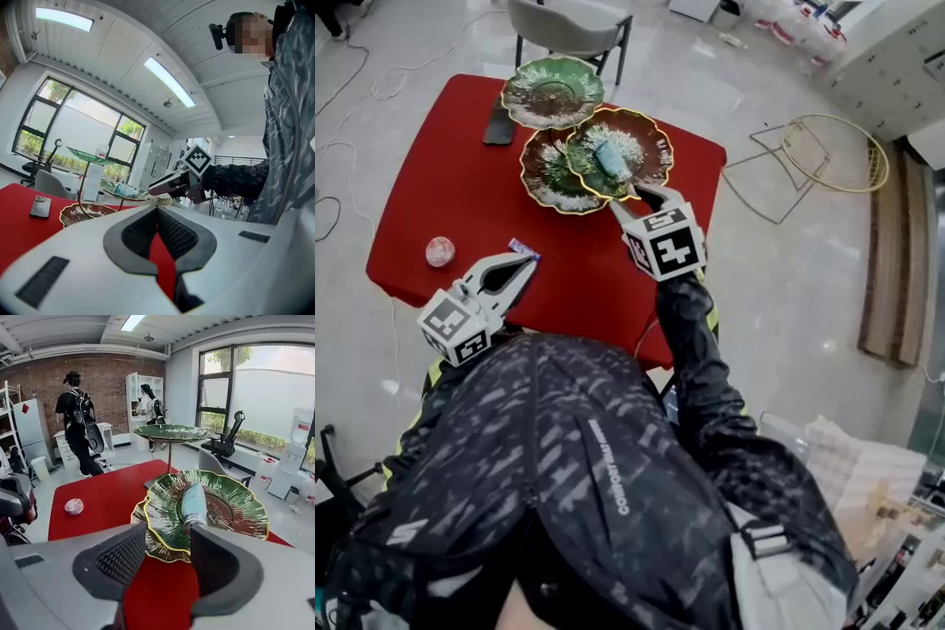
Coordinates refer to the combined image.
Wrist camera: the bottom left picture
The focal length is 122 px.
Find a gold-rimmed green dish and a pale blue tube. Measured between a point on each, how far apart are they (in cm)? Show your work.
Gold-rimmed green dish: at (238, 502), depth ≈ 21.0 cm
Pale blue tube: at (192, 505), depth ≈ 17.7 cm
Offset across the image ≈ 9.7 cm
Depth offset = 21.0 - 17.7 = 3.3 cm
Total distance = √(offset across the image² + depth offset²) = √(9.7² + 3.3²) = 10.2 cm
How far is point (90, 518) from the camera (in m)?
0.362
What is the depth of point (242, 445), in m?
2.480
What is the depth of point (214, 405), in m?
2.784
